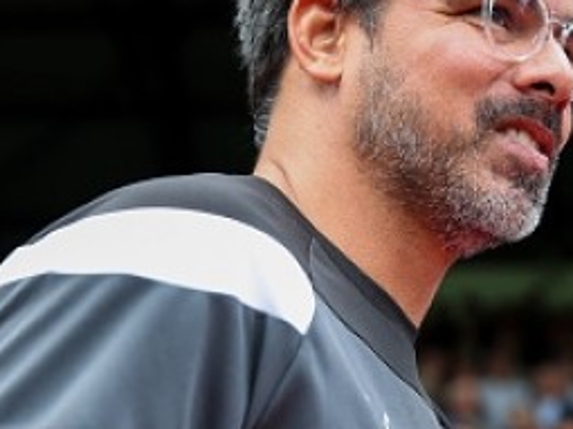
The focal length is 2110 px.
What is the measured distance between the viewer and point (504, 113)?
1883 millimetres

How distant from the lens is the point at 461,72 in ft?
6.18

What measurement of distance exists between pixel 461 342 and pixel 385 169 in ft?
39.2

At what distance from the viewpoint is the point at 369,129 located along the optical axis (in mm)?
1865

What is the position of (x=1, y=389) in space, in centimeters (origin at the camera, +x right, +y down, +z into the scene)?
(-19, 12, 142)

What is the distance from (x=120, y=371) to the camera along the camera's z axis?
1.42 meters

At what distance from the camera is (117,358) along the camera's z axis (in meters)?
1.43

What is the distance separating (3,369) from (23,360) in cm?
2

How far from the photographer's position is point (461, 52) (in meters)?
1.89

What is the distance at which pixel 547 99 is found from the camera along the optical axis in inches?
75.1

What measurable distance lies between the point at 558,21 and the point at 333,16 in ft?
0.68

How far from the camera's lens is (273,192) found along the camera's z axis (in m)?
1.80

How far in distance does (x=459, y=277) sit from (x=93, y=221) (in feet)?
46.8

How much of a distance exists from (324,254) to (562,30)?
35cm

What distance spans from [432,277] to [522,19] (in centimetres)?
25

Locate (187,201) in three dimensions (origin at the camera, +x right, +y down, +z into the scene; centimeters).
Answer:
(-8, -1, 162)

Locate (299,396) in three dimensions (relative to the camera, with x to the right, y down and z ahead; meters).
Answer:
(0.01, 0.13, 1.55)

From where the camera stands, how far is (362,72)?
6.21 feet
